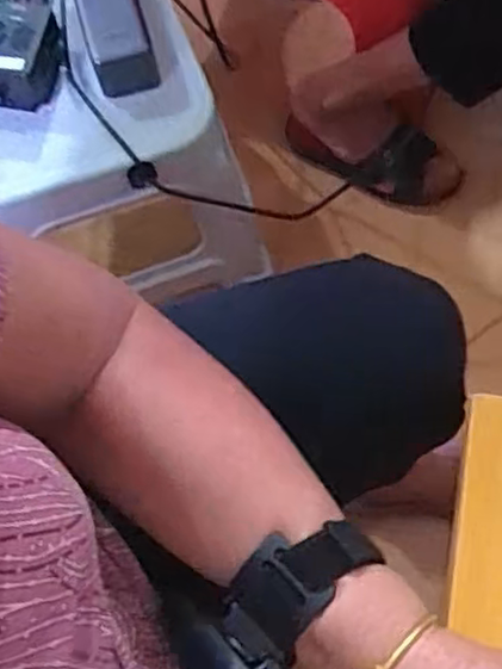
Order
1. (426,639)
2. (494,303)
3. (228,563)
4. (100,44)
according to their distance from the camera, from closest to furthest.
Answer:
(426,639) → (228,563) → (100,44) → (494,303)

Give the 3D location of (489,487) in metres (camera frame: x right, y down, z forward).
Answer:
(0.119, 0.076, 0.397)

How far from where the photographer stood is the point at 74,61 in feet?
2.671

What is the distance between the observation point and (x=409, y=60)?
89.7 centimetres

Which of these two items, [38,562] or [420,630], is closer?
[38,562]

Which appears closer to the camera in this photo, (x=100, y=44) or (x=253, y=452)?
(x=253, y=452)

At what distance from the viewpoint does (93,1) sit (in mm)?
775

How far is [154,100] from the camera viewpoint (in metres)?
0.784

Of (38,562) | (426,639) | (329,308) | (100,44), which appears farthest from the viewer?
(100,44)

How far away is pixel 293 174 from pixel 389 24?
0.831ft

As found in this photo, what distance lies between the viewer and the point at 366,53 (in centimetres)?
91.6

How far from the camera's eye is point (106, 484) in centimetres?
36.2

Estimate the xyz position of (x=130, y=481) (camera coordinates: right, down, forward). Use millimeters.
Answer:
(-51, 62, 349)

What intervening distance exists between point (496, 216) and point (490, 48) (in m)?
0.247

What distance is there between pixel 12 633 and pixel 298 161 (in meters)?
0.893

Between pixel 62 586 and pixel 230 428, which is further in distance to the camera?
pixel 230 428

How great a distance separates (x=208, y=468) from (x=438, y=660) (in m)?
0.118

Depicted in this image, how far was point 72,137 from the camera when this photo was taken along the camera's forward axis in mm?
774

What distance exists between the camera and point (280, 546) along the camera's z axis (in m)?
0.326

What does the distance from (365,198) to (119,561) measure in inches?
29.54

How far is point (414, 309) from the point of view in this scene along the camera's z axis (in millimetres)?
518

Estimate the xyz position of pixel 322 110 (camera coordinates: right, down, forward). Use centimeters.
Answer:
(8.6, -26.5, 99.0)
